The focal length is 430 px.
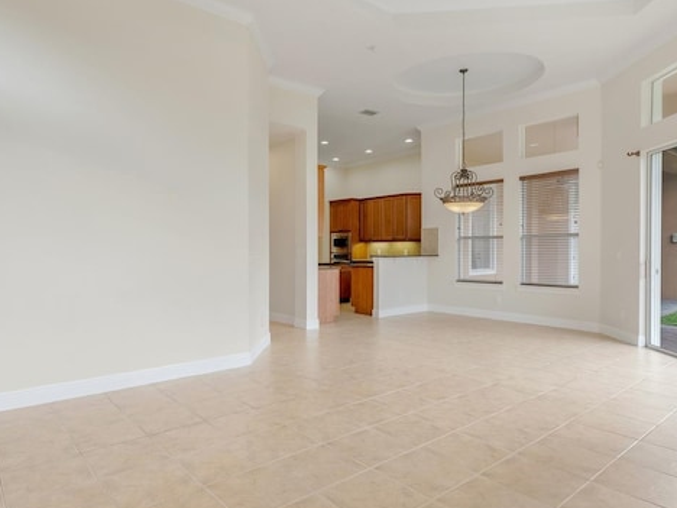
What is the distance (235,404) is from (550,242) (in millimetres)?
5796

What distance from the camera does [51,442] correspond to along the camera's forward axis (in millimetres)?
2558

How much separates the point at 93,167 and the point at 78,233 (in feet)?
1.84

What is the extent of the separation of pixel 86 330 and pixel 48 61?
2.14m

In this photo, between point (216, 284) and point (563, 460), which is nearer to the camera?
point (563, 460)

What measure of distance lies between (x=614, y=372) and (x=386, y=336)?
2.65 m

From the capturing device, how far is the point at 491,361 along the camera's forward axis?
4.82 meters

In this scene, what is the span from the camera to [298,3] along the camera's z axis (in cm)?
412

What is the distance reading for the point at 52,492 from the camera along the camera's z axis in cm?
202

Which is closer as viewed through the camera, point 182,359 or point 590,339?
point 182,359

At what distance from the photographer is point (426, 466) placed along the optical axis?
7.94 feet

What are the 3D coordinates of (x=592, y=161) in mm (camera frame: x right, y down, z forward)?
(3598, -1322, 6509)

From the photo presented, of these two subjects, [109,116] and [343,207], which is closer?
[109,116]

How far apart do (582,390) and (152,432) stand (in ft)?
11.4

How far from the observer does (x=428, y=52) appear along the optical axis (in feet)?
17.5

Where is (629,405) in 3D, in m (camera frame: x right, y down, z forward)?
(2.22, 1.17, 3.49)

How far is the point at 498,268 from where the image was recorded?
7824 mm

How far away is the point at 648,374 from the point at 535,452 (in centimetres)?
255

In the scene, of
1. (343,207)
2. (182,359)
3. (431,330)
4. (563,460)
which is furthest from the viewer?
(343,207)

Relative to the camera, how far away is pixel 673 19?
4793mm

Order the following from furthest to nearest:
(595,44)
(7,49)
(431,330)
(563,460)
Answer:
1. (431,330)
2. (595,44)
3. (7,49)
4. (563,460)

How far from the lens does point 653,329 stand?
5598 millimetres

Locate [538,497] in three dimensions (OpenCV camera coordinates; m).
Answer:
(0.96, 1.18, 2.16)
